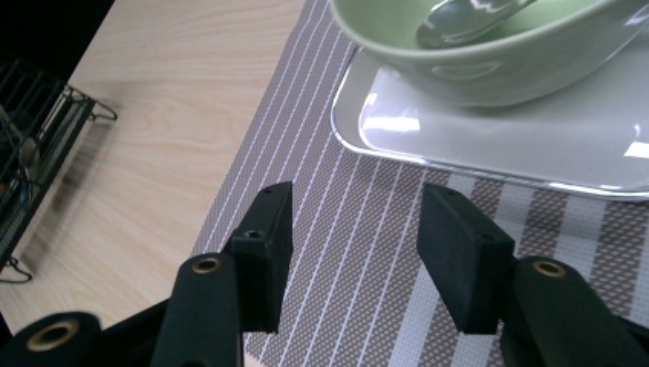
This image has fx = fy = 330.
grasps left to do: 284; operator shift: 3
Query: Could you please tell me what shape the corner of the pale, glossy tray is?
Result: Rounded
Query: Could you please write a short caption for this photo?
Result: A gripper reaches over a striped mat toward a pale green bowl with a spoon in it, set on a glossy tray.
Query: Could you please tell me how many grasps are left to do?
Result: There are 284 grasps left to do.
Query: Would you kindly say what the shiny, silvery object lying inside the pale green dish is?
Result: It is a spoon.
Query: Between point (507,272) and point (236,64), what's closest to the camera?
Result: Point (507,272).
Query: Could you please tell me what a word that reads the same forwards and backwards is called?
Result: A palindrome
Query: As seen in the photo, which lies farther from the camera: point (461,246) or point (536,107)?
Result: Point (536,107).
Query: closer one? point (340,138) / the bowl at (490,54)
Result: The bowl at (490,54).
